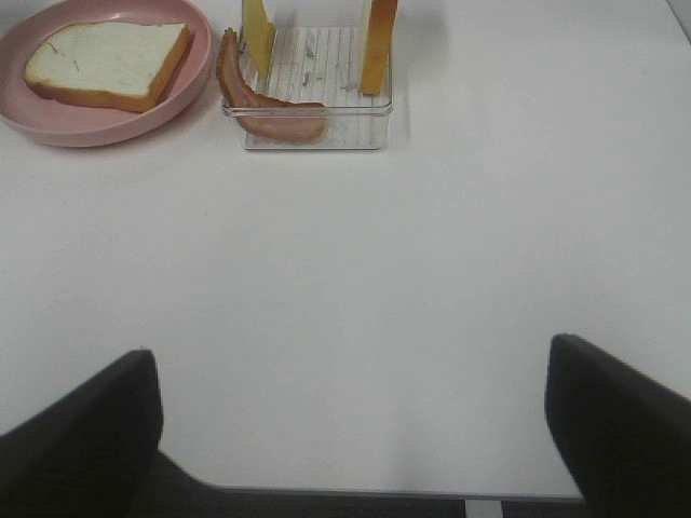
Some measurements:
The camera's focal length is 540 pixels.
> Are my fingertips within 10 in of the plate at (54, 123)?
No.
